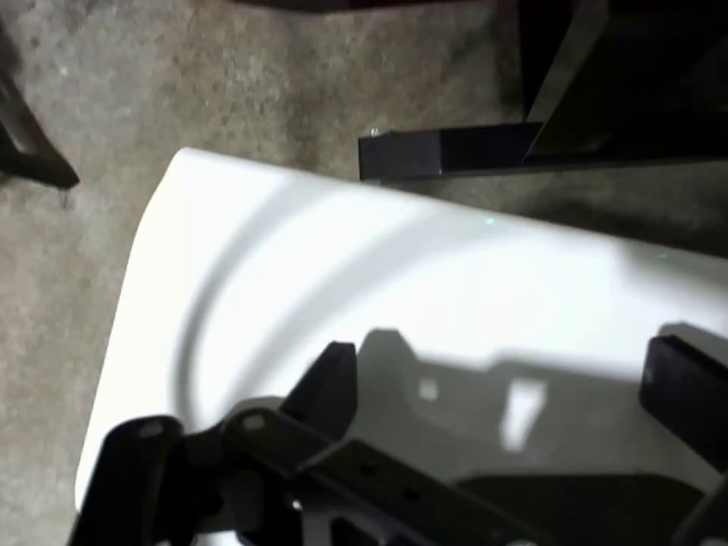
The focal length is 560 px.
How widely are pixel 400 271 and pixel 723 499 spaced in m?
0.09

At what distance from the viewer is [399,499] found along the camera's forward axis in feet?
0.26

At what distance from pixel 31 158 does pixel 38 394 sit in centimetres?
47.8

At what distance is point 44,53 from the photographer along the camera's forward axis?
1.16 m

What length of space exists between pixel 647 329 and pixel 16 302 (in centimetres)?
130.6

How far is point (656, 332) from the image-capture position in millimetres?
138

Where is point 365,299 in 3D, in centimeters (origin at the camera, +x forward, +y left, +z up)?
(15.6, 0.0, -0.7)

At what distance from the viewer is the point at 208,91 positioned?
1.11 metres

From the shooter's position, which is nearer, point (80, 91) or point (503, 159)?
point (503, 159)

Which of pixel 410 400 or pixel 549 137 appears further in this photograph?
pixel 549 137

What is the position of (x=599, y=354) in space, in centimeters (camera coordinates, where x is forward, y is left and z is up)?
(14.2, -6.1, -2.1)

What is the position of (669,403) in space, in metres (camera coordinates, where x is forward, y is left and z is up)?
(0.139, -0.079, -0.034)

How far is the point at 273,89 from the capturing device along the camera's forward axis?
108.6cm

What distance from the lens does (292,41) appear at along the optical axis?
3.541 ft

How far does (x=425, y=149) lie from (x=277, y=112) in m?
0.34

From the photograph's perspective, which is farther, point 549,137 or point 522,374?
point 549,137

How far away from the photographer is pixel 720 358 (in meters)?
0.13

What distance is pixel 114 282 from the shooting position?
3.760 ft

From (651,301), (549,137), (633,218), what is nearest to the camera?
(651,301)

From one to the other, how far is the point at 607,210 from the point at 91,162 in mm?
1004

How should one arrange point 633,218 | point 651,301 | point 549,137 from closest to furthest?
point 651,301 < point 549,137 < point 633,218

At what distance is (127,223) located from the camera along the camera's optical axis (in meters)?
1.14

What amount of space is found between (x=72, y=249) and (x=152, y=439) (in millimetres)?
1196
